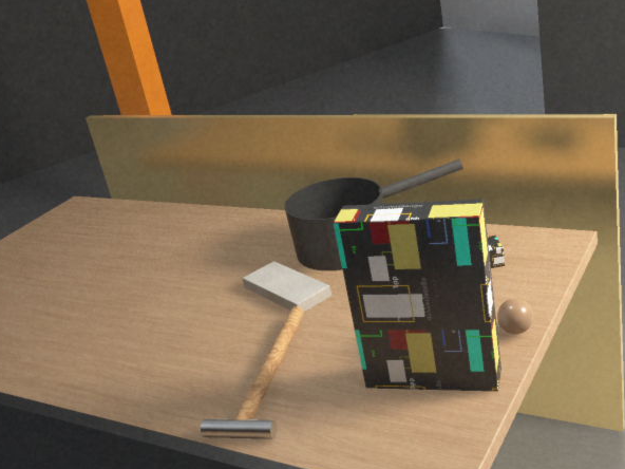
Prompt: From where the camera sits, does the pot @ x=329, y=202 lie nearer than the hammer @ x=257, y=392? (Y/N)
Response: N

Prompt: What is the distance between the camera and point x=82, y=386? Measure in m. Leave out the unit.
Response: 1.40

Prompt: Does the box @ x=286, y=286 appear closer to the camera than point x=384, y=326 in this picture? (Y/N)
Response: N

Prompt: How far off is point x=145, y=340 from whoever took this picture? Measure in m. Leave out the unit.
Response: 1.49

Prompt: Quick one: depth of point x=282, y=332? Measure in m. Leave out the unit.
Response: 1.38

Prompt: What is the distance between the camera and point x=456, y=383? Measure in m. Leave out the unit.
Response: 1.18

